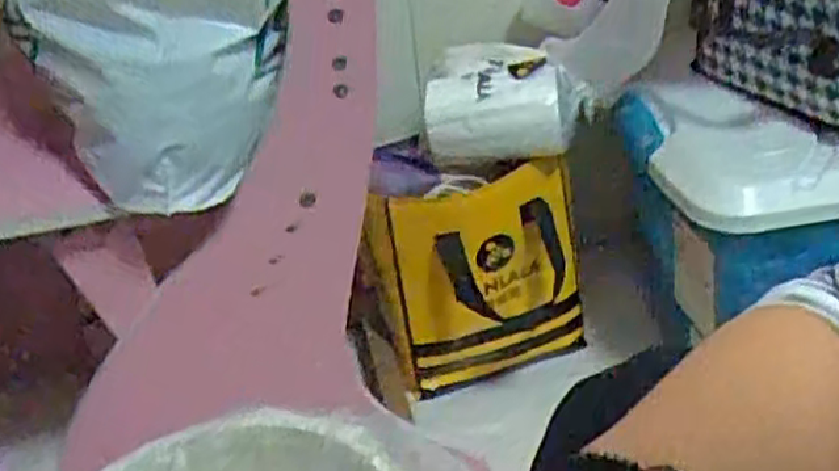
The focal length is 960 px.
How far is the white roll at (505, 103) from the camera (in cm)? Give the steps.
Edge pixels: (423, 98), (584, 97)
True size ≈ 16.6 cm
Size in the image = √((584 − 423)² + (98 − 97)²) = 161 px
Distance from the camera = focal length × true size ÷ size in the image = 960 × 16.6 ÷ 161 = 99.0 cm
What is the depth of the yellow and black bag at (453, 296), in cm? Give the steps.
Edge pixels: (400, 156), (400, 411)
True size ≈ 27.3 cm
Size in the image = 411 − 156 = 255 px
Distance from the camera = focal length × true size ÷ size in the image = 960 × 27.3 ÷ 255 = 102.8 cm
